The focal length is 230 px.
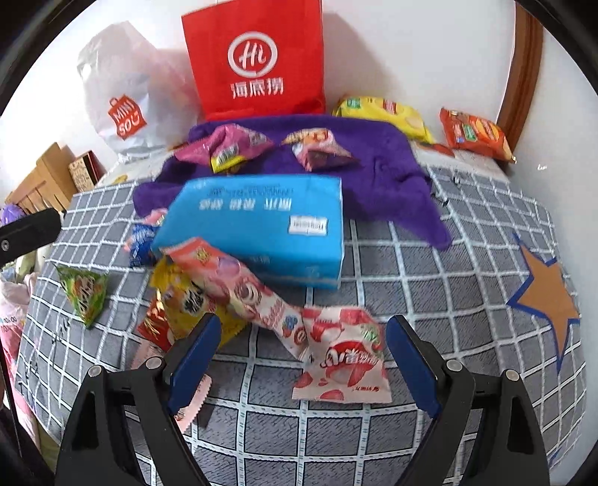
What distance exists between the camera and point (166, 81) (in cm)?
27.7

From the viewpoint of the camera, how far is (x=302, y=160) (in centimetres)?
27.8

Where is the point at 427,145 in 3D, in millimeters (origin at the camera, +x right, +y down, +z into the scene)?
(227, -198, 345)

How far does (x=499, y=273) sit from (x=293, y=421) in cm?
24.8

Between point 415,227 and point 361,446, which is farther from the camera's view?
point 415,227

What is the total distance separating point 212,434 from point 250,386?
5.1 centimetres

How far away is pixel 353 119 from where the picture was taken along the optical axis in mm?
327

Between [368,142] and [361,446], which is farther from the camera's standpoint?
[368,142]

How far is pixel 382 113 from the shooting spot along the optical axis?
13.43 inches

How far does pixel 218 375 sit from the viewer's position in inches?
5.88

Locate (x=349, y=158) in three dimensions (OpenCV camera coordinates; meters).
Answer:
(0.057, -0.117, 0.262)

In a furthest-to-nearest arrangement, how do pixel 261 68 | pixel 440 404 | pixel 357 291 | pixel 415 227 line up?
1. pixel 261 68
2. pixel 415 227
3. pixel 357 291
4. pixel 440 404

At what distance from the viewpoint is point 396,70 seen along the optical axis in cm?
33.6

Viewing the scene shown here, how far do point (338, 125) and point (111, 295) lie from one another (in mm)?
403

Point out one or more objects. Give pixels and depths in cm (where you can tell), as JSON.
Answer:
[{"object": "white plastic bag", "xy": [123, 94]}, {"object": "blue tissue pack", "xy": [262, 228], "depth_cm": 16.0}, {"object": "long pink strip", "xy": [232, 280], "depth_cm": 13.9}, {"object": "purple cloth", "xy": [389, 175], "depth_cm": 26.8}, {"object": "white strawberry packet", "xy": [341, 359], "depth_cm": 13.8}, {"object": "red paper bag", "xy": [258, 60], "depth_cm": 26.8}]

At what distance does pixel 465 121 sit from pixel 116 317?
2.165 feet

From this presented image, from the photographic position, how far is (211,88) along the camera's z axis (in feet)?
1.010

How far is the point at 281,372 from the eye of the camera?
152 mm
